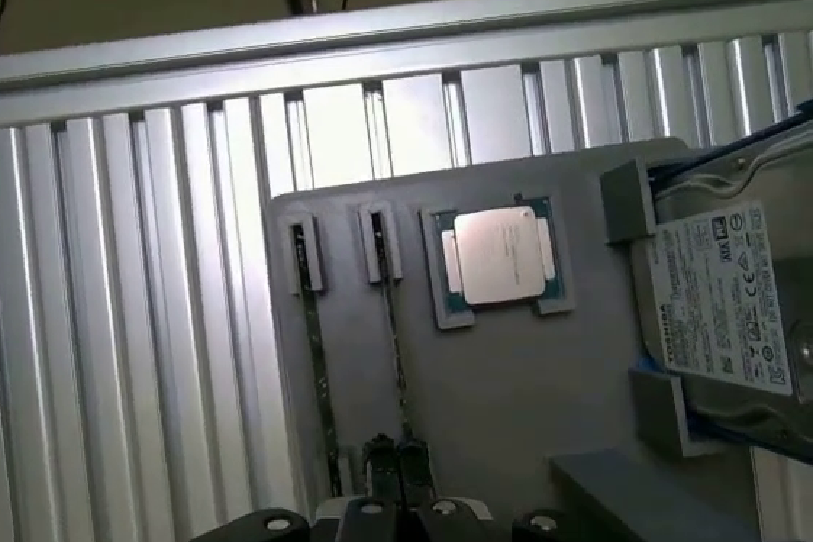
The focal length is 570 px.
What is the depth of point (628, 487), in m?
0.213
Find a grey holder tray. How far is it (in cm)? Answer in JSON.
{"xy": [494, 405], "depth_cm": 26.8}
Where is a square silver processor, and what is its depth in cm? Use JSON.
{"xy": [502, 254], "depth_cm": 25.6}
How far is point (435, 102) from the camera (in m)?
0.281
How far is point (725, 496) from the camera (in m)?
0.269
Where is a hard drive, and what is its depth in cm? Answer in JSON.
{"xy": [734, 310], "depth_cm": 19.2}
